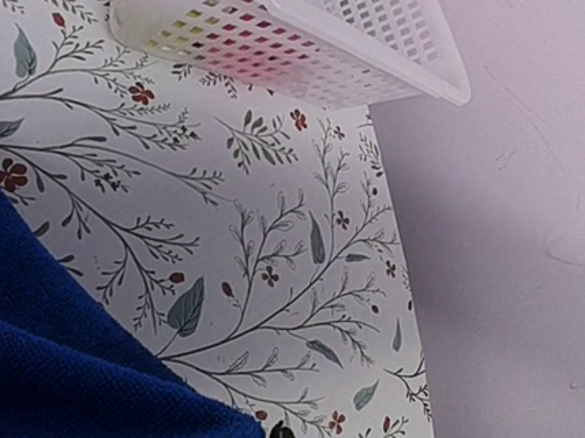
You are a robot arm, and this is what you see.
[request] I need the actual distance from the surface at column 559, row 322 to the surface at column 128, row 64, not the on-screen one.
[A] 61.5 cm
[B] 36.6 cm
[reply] [B]
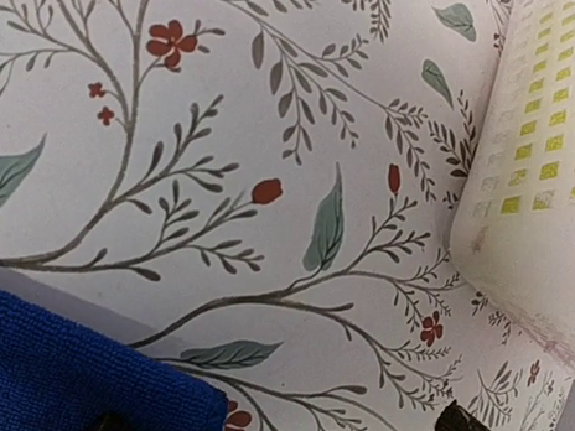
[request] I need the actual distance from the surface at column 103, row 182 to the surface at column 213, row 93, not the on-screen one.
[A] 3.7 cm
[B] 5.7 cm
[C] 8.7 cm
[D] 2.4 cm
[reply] [A]
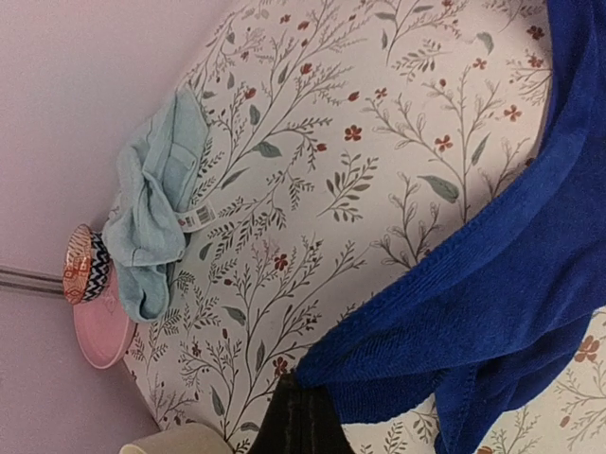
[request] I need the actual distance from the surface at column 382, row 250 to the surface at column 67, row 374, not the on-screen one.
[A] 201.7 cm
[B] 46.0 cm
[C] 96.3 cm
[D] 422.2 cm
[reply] [B]
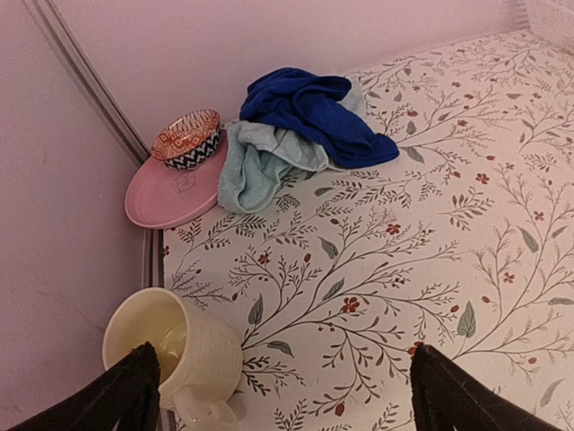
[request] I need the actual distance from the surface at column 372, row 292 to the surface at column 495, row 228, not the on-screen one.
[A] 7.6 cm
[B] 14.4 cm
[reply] [B]
